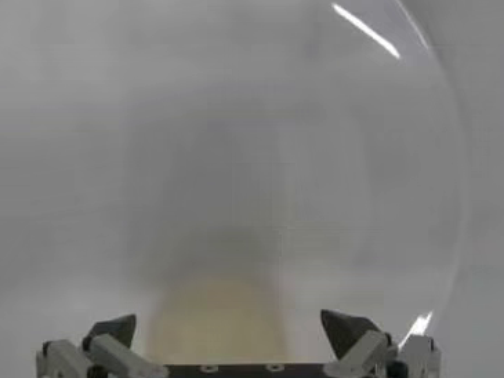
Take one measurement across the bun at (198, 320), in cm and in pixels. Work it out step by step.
True size ≈ 7.8 cm
Edge pixels: (151, 320), (282, 320)
Size in pixels = 282 - 151 = 131 px
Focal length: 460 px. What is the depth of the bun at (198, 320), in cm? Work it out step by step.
Depth = focal length · true size / size in pixels = 460 · 7.8 / 131 = 27.4 cm
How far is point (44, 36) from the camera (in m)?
0.239
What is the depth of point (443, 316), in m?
0.294
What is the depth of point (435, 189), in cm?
27.4
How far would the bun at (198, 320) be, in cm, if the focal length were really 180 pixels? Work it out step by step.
Depth = focal length · true size / size in pixels = 180 · 7.8 / 131 = 10.7 cm
